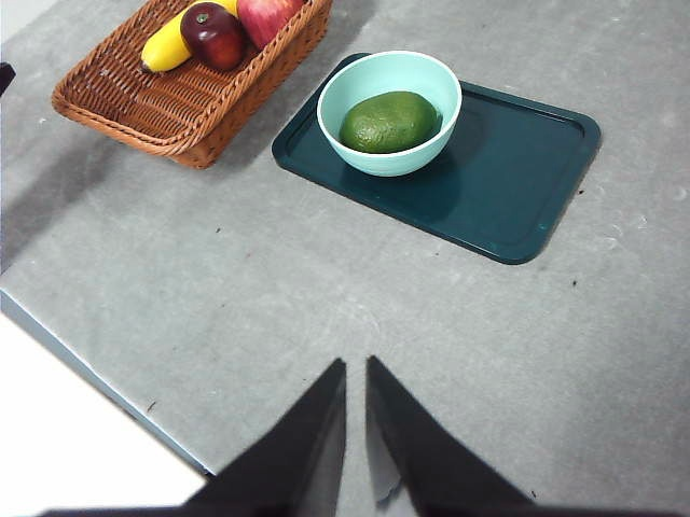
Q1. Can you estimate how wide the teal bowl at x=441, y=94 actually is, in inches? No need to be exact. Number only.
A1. 5

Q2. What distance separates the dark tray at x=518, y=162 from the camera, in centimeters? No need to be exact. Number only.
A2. 42

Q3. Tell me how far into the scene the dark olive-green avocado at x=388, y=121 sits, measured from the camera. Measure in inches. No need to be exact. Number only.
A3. 16

